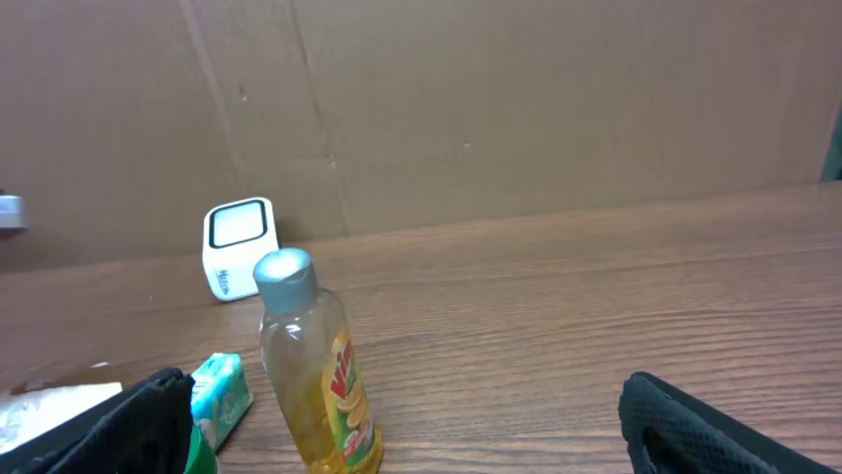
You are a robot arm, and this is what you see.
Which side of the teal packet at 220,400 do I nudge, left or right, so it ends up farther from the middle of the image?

right

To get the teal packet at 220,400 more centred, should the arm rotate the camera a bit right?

no

